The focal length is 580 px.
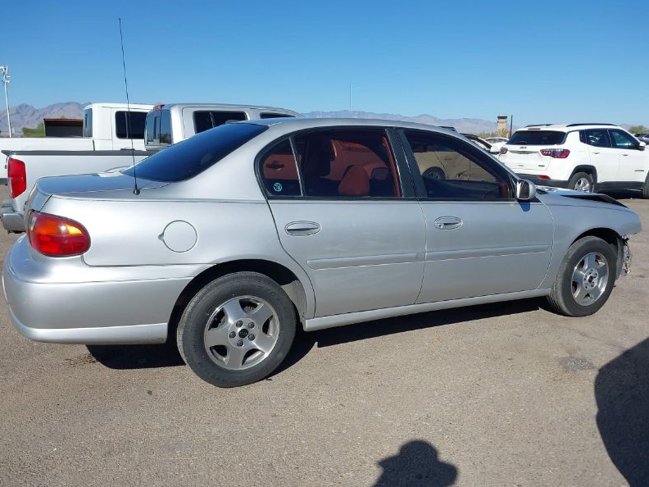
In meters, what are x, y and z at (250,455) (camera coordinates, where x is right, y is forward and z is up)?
(-0.38, 3.00, -1.10)

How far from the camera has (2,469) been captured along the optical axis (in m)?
2.83

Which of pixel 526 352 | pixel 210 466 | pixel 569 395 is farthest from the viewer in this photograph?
pixel 526 352

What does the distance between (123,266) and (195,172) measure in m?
0.75

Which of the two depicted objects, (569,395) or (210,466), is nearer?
(210,466)

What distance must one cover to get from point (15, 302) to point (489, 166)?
11.3 ft

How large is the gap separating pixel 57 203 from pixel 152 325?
2.83 feet

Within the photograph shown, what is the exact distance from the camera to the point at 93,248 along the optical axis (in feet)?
10.5

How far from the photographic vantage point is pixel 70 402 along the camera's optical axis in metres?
3.52

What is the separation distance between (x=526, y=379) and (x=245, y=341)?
190cm

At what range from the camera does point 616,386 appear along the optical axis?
12.5ft

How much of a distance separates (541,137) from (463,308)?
8.07m

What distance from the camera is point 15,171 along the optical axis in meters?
6.58

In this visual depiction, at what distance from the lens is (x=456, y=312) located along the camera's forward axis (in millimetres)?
5240

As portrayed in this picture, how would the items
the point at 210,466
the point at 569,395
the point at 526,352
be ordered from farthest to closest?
1. the point at 526,352
2. the point at 569,395
3. the point at 210,466

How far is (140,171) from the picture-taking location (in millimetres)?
4092

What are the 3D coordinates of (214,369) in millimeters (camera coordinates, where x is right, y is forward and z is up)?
(-686, 3617, -783)

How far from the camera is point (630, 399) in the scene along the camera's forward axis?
363 centimetres

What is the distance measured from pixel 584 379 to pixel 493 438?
113 cm

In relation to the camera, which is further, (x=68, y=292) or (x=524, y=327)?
(x=524, y=327)

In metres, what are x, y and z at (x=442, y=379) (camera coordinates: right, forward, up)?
(0.79, 3.90, -0.91)

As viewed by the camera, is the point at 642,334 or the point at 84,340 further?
the point at 642,334

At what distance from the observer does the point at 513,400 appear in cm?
362
